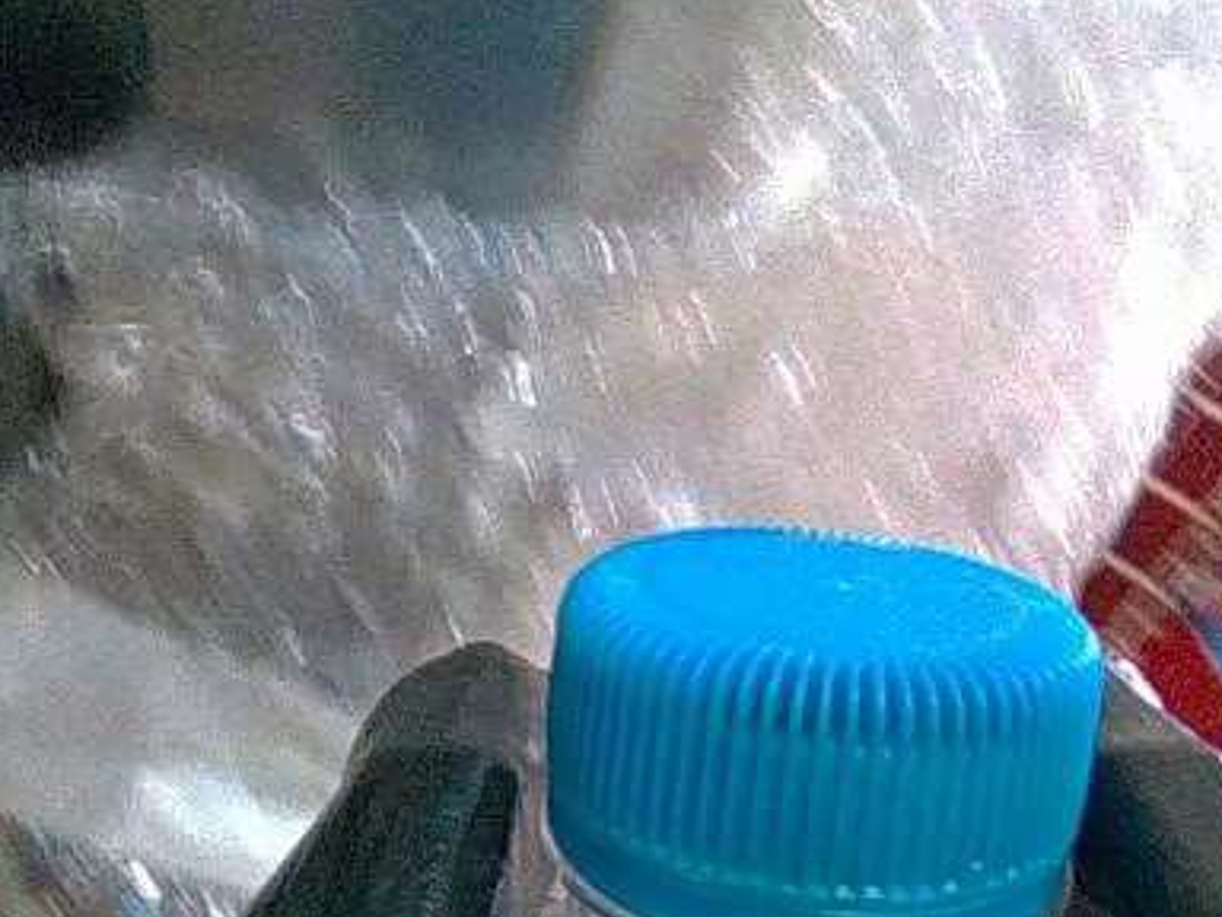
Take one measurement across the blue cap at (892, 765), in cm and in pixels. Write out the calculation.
True size ≈ 2.9 cm
Edge pixels: (548, 725), (1085, 788)
Size in pixels = √((1085 − 548)² + (788 − 725)²) = 541 px
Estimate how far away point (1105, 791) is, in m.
0.073
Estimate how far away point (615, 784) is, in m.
0.067
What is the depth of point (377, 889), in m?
0.064
